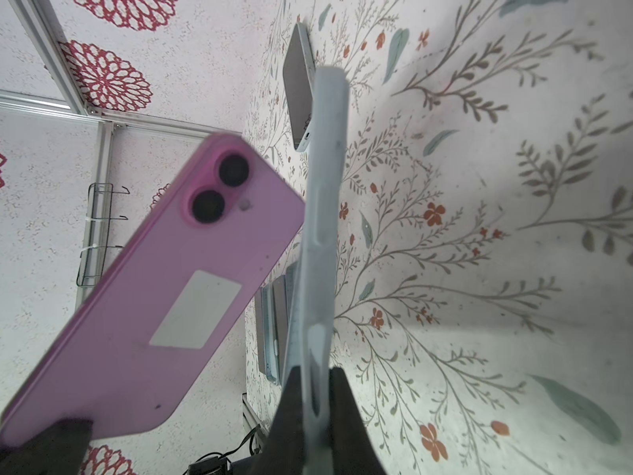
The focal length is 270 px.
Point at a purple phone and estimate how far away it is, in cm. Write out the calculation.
Pixel: (119, 368)
Opposite edges: (83, 418), (267, 165)
Apparent size = sqrt((267 - 83)^2 + (418 - 165)^2) = 313 px
Real size: about 13.6 cm
Distance from the camera = focal length * real size / apparent size = 270 * 13.6 / 313 = 11.7 cm
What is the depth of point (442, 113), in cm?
15.1
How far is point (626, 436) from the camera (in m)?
0.085
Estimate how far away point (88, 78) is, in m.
0.650
